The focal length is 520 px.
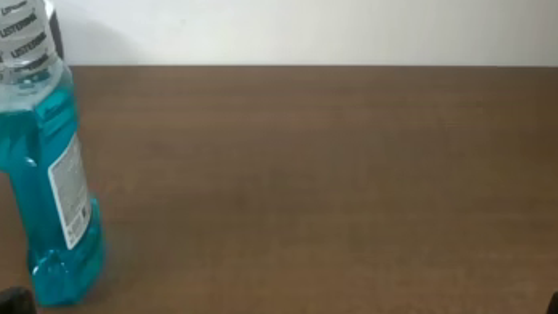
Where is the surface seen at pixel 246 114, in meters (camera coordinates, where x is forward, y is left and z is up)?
(0.522, 0.033, 0.043)

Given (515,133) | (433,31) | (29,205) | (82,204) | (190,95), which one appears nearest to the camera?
(29,205)

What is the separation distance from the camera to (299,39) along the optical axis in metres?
0.617

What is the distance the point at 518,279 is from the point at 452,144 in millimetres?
165

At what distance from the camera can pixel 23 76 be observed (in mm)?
257

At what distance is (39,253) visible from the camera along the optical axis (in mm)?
298

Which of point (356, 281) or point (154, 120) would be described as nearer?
point (356, 281)

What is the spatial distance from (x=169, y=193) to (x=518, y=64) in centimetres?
47.0

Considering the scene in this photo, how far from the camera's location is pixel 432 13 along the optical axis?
0.601m

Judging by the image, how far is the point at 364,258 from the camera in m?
0.349

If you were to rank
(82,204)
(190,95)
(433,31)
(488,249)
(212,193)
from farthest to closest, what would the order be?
(433,31), (190,95), (212,193), (488,249), (82,204)

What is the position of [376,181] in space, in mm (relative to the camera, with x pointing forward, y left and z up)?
(425, -79, -20)

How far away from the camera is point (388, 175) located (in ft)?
1.417

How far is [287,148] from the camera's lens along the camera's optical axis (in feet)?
1.536

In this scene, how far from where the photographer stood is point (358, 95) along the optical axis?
1.838 feet

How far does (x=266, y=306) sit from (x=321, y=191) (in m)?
0.122

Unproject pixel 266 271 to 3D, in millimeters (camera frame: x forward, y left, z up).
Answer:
(339, 7, -73)

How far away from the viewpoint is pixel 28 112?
0.821 ft

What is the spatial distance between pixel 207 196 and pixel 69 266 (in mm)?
127

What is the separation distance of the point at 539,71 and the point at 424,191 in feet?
1.048

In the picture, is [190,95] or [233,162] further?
[190,95]

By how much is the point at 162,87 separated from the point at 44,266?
30.7cm

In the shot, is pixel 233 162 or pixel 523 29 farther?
pixel 523 29
